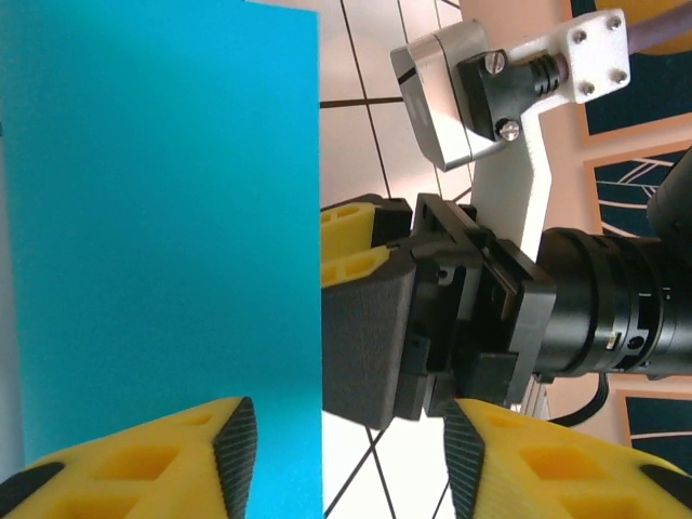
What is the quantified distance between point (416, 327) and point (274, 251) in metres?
0.06

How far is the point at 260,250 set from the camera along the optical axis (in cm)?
9.8

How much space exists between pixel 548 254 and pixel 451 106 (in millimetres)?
69

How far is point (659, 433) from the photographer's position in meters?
0.63

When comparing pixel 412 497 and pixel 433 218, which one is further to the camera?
pixel 412 497

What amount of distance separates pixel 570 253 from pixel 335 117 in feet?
0.52

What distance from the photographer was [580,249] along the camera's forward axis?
0.524 feet

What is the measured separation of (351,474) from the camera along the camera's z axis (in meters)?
0.24

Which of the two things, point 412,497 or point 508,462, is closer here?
point 508,462

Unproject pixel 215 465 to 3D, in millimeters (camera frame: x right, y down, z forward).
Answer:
(-21, 33, 69)

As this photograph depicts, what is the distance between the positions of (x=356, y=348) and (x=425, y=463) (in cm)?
22.8

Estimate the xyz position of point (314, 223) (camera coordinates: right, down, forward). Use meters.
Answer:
(-0.007, -0.009, 0.102)

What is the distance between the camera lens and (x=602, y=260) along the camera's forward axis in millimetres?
155

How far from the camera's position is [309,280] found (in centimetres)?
10.3

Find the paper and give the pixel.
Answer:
(162, 215)

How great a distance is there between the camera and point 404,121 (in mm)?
341

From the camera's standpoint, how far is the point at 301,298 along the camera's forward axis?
103 mm
